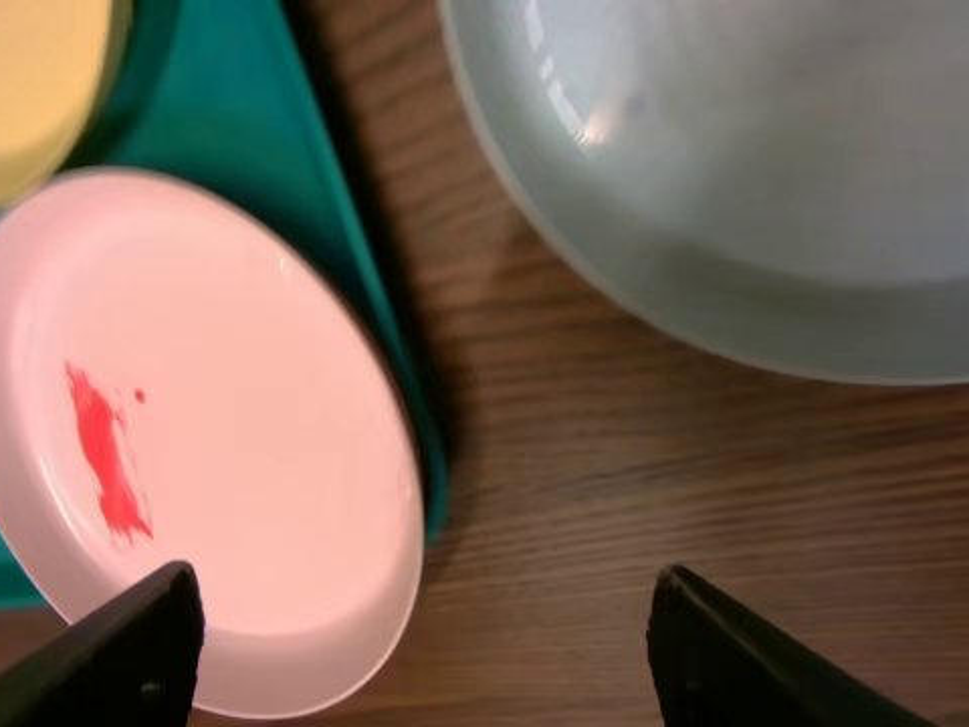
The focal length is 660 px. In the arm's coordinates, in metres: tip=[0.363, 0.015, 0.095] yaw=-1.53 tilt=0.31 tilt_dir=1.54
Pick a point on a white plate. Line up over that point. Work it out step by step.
White plate: at (188, 427)
Going straight down, the gripper lands at: (535, 346)
Offset right in the picture ≈ -0.118 m
Offset up in the picture ≈ -0.043 m
Picture right, in the arm's axes = (cos(yaw), sin(yaw)) = (cos(-1.53), sin(-1.53)) = (0.041, -0.999)
Picture up, in the arm's axes = (-sin(yaw), cos(yaw)) = (0.999, 0.041)
Move = offset right · picture right + offset up · picture up = -0.118 · (0.041, -0.999) + (-0.043) · (0.999, 0.041) = (-0.048, 0.116) m
Goal = tip + move = (0.363, 0.015) + (-0.048, 0.116) = (0.315, 0.131) m
Distance to move = √((-0.048)² + 0.116²) = 0.126 m
Lined up to begin with (within 0.02 m)? 0.126 ≥ 0.02, so no
